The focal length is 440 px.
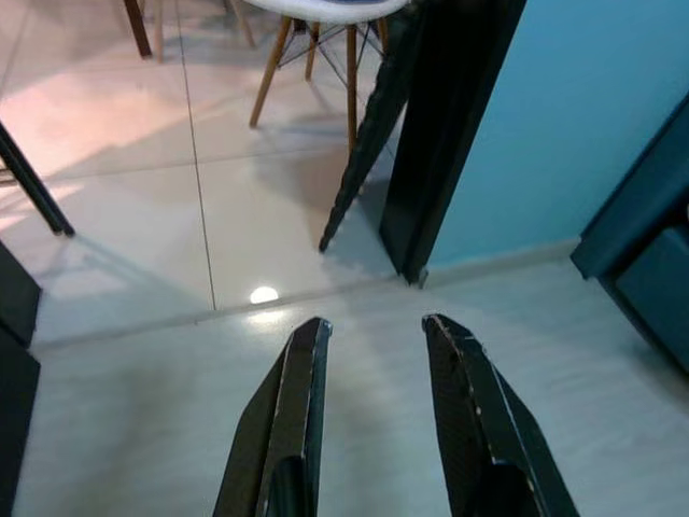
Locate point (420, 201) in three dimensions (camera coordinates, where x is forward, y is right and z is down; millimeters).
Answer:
(860, 139, -111)

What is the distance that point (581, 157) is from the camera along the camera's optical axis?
0.794 m

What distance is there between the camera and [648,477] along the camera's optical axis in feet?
2.602

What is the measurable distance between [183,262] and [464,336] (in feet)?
3.169

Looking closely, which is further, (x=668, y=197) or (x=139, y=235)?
(x=139, y=235)

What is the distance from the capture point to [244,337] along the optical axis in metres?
0.882

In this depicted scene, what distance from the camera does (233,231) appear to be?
1.047 m

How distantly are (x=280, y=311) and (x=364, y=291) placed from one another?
19.0 centimetres

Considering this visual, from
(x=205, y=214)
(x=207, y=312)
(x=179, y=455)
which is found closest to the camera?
(x=179, y=455)

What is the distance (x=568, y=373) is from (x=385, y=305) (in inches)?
15.59

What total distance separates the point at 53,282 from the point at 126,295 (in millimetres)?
157

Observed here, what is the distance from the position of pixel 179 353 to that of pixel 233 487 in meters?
0.862

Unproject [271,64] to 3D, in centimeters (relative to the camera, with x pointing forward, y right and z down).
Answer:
(117.9, -21.1, -52.6)

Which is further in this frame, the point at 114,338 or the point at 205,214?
the point at 205,214

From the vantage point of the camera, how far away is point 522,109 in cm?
65.5

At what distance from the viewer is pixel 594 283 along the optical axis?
1049 millimetres

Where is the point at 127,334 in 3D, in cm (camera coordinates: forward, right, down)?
(86.5, -44.1, 15.1)

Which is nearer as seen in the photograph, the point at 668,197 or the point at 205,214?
the point at 668,197

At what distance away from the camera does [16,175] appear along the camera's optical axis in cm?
80.3

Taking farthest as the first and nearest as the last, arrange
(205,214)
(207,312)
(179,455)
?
1. (205,214)
2. (207,312)
3. (179,455)

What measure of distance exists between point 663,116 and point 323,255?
2.352ft

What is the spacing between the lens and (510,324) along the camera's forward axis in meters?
0.947

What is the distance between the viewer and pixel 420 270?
3.134ft
